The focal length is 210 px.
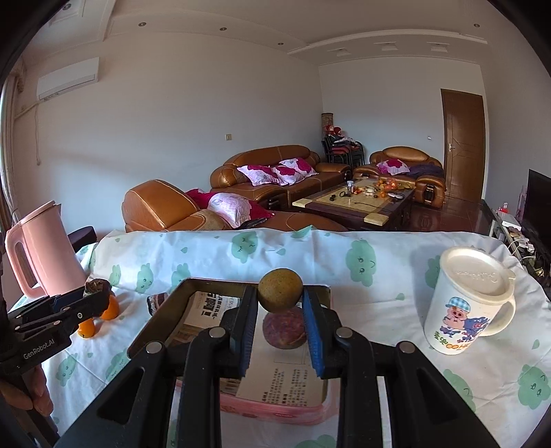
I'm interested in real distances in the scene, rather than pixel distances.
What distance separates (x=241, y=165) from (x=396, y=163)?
2435mm

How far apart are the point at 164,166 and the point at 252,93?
5.801ft

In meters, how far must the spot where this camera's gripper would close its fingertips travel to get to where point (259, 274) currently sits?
0.17

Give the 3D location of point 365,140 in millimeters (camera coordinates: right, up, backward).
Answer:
(1762, 1951, -3684)

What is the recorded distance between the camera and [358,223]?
1.36 meters

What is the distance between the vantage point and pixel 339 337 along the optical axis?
0.233 feet

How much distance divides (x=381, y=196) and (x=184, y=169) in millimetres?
2201

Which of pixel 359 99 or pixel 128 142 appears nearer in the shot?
pixel 128 142

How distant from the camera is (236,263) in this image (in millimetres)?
311

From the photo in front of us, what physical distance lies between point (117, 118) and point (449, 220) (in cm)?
427.3

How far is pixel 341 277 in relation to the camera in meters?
0.27

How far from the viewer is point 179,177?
229.8cm

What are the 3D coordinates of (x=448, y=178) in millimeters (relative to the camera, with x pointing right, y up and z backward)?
(3181, 1102, -2880)

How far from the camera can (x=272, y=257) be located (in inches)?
11.84

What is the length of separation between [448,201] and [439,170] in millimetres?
672

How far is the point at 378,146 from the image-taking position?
3567 millimetres

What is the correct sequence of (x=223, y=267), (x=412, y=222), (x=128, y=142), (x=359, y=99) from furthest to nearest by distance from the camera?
(x=359, y=99), (x=412, y=222), (x=128, y=142), (x=223, y=267)

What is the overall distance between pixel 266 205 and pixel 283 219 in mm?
619

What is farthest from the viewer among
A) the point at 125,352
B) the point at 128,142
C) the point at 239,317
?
the point at 128,142

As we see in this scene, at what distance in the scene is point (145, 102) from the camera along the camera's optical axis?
5.503 feet

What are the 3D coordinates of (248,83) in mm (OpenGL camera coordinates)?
(-451, 2352, -2584)

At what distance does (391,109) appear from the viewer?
308.6 centimetres

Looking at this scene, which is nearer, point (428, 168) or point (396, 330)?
point (396, 330)

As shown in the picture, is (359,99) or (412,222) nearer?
(412,222)

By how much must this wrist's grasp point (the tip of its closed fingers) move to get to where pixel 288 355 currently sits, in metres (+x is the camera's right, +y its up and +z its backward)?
(0.010, -0.089, -0.071)

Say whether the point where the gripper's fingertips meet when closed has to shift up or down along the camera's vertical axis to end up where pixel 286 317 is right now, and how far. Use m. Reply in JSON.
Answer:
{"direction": "down", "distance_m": 0.041}

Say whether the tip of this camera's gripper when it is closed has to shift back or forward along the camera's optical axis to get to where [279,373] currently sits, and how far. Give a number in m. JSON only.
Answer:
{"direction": "forward", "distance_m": 0.052}
